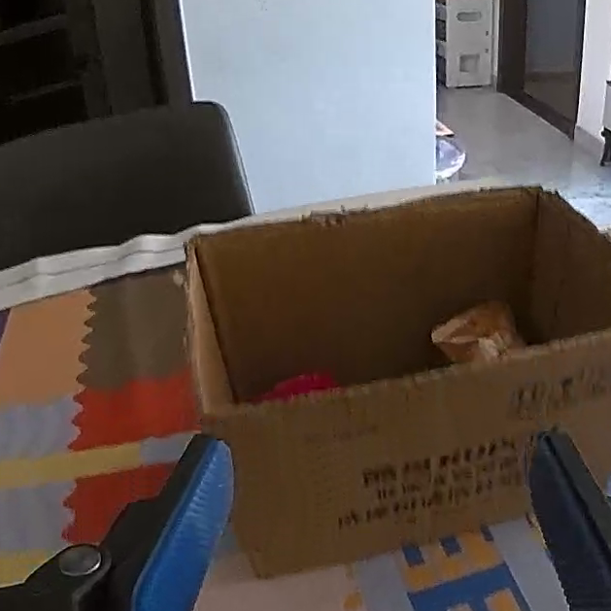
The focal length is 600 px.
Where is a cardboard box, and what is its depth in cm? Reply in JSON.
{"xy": [417, 454], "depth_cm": 27.2}
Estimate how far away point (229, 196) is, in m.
0.767
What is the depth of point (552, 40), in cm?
338.5
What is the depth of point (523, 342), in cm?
40.9
